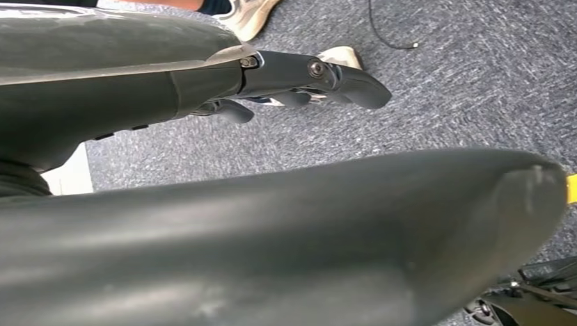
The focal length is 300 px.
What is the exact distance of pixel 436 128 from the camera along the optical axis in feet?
1.62

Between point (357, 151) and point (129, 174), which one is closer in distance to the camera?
point (357, 151)

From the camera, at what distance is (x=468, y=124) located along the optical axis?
1.541 ft

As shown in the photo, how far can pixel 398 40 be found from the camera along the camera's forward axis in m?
0.52

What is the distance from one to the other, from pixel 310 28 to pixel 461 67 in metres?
0.28

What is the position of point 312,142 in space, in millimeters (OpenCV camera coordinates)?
(49, -41, 615)

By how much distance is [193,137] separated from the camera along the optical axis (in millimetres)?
752

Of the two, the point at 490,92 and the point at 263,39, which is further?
the point at 263,39

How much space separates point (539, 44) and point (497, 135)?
138 millimetres

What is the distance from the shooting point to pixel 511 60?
438 mm

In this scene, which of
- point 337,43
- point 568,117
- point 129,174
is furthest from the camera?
point 129,174

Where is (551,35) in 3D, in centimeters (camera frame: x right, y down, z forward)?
(36.9, -17.9, 41.3)

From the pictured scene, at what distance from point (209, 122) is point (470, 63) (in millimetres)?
550

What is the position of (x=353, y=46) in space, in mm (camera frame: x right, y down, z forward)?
(119, -214, 550)

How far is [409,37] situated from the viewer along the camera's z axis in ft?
1.66

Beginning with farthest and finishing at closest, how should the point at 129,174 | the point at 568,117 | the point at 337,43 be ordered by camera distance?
1. the point at 129,174
2. the point at 337,43
3. the point at 568,117

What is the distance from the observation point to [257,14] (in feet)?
1.89

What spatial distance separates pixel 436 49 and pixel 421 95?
7.6cm

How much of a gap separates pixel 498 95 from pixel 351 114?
0.23 m

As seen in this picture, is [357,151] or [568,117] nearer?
[568,117]

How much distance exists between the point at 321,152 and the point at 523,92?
13.35 inches

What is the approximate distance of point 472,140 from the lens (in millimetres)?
467

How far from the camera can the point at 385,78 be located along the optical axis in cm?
52.9
